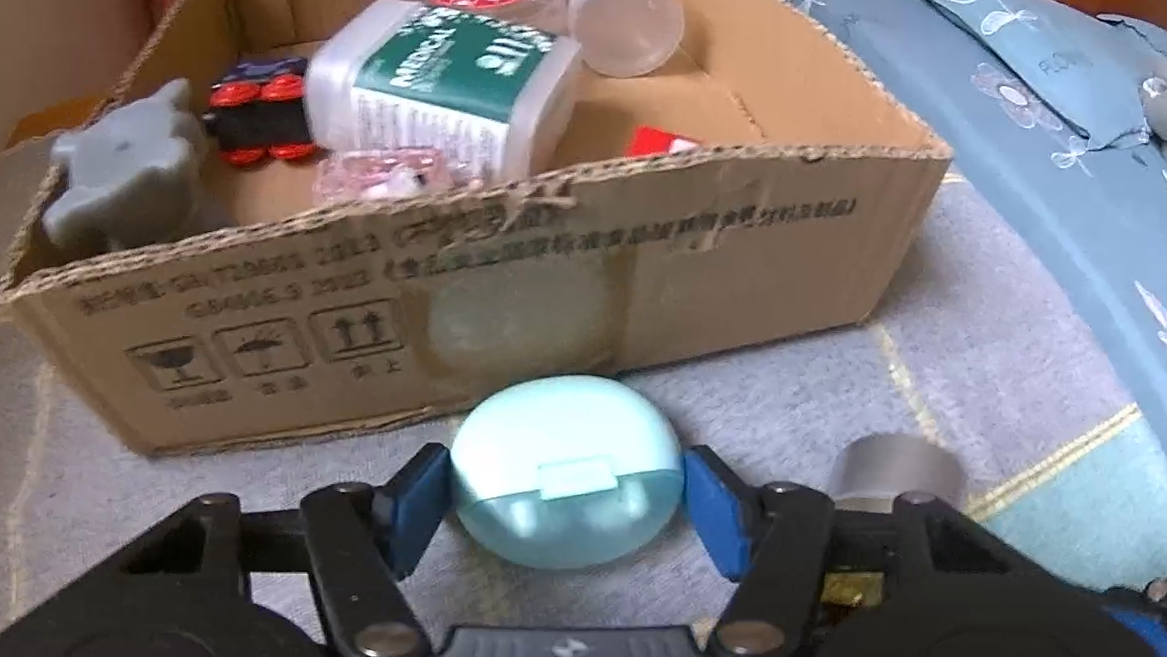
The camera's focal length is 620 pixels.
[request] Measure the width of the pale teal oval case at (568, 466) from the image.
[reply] 5.2 cm
